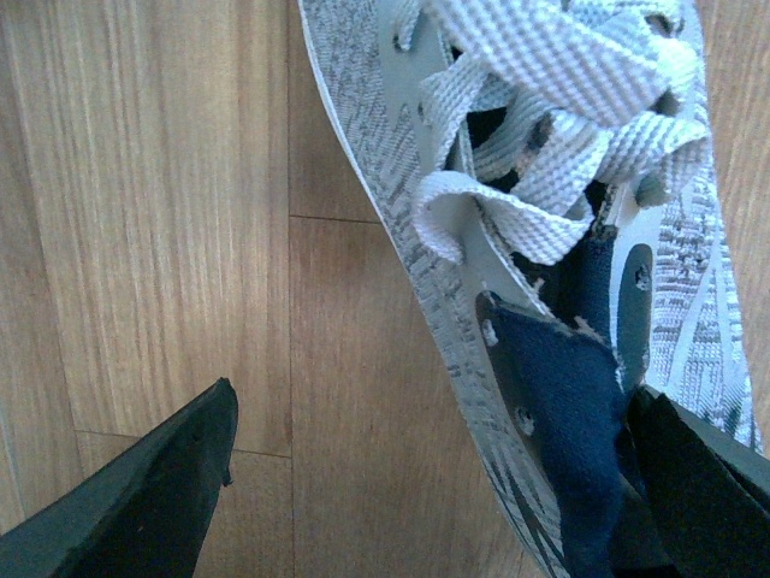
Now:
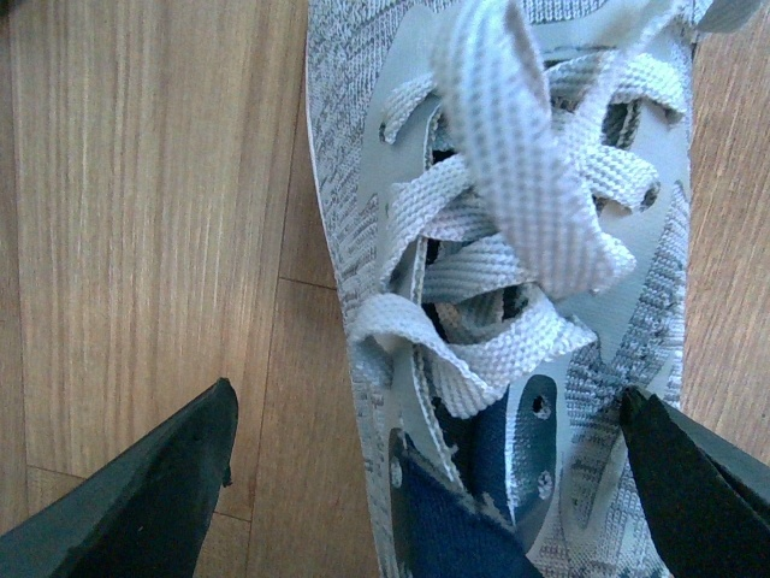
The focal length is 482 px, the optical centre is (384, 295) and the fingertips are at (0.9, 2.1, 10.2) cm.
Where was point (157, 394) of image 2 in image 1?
[187, 346]
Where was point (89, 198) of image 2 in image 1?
[98, 161]
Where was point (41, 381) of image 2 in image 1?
[77, 347]
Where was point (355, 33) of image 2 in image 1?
out of view
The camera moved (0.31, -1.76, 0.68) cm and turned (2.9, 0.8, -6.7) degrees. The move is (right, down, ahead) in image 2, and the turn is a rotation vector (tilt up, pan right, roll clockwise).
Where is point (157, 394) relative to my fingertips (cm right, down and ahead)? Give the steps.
Same point in image 1: (187, 346)
Lens distortion: small
Without the rotation = (187, 346) rotated by (-2.9, -0.8, 6.7) degrees = (172, 347)
Parallax in y = 347 − 394 = -47 px
Pixels from centre = 347 − 295 = 52 px
Depth = (focal length × move down − pixels from centre × move ahead) ÷ parallax = (482 × (-1.76) − 52 × 0.68) ÷ (-47) = (-848.32 − 35.36) ÷ (-47) = -883.68 ÷ (-47) = 18.8 cm
Right of the camera = (x − centre x) × depth ÷ focal length = (157 − 384) × 18.8 ÷ 482 = -8.9 cm
Down from the camera = (y − centre y) × depth ÷ focal length = (394 − 295) × 18.8 ÷ 482 = 3.9 cm
From the fingertips = (right, down, depth) − fingertips = (-8.9, 3.9, 18.8) − (0.9, 2.1, 10.2) = (-9.8, 1.8, 8.6) cm
Between the fingers? no
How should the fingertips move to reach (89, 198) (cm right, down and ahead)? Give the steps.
Same point in image 1: (98, 161)
Lens distortion: small
Without the rotation = (98, 161) rotated by (-2.9, -0.8, 6.7) degrees = (109, 153)
Parallax in y = 153 − 198 = -45 px
Pixels from centre = 153 − 295 = -142 px
Depth = (focal length × move down − pixels from centre × move ahead) ÷ parallax = (482 × (-1.76) − (-142) × 0.68) ÷ (-45) = (-848.32 − (-96.56)) ÷ (-45) = -751.76 ÷ (-45) = 16.7 cm
Right of the camera = (x − centre x) × depth ÷ focal length = (89 − 384) × 16.7 ÷ 482 = -10.2 cm
Down from the camera = (y − centre y) × depth ÷ focal length = (198 − 295) × 16.7 ÷ 482 = -3.4 cm
From the fingertips = (right, down, depth) − fingertips = (-10.2, -3.4, 16.7) − (0.9, 2.1, 10.2) = (-11.1, -5.5, 6.5) cm
Between the fingers? no
